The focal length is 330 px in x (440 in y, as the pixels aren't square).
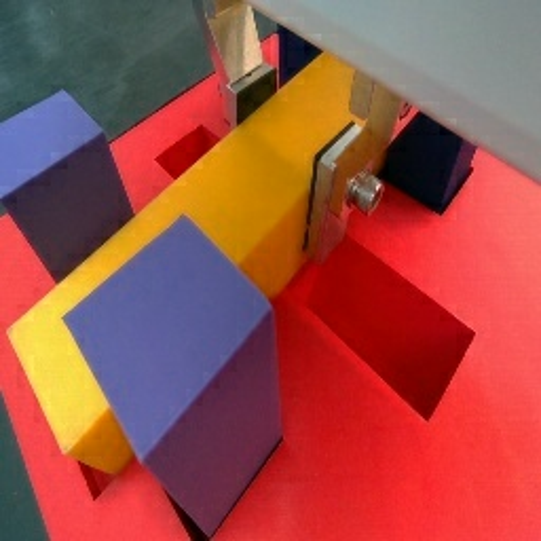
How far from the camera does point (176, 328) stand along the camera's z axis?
62 mm

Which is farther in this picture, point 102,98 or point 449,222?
point 102,98

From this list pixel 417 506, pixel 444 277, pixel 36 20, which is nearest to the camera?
pixel 417 506

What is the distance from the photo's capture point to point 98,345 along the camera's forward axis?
0.061m

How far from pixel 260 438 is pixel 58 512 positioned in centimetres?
6.4

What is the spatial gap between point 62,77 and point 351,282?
27.1 centimetres

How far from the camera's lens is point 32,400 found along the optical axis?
0.116 m

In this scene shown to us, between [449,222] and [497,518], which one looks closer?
[497,518]

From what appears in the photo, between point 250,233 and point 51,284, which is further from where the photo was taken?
point 51,284

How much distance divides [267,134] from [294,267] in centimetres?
4.1

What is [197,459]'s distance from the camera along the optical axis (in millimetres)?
65

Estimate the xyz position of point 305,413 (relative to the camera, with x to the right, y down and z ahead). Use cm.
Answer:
(1.3, 3.4, 10.8)

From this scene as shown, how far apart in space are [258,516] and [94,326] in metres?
0.062

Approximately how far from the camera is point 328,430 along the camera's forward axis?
0.105 meters

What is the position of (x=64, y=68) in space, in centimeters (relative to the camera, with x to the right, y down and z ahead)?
(-16.7, -12.8, 27.4)

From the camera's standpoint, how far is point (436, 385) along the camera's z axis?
0.143 m

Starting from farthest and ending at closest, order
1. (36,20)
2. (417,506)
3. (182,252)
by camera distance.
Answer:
(36,20) → (417,506) → (182,252)

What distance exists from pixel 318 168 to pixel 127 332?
70 mm

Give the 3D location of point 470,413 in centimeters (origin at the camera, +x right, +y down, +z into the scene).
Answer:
(6.5, 3.3, 10.4)

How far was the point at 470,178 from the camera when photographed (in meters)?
0.156

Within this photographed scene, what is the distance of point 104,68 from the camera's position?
0.942ft

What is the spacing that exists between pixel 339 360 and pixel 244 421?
0.171ft

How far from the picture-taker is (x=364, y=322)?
16.1 centimetres
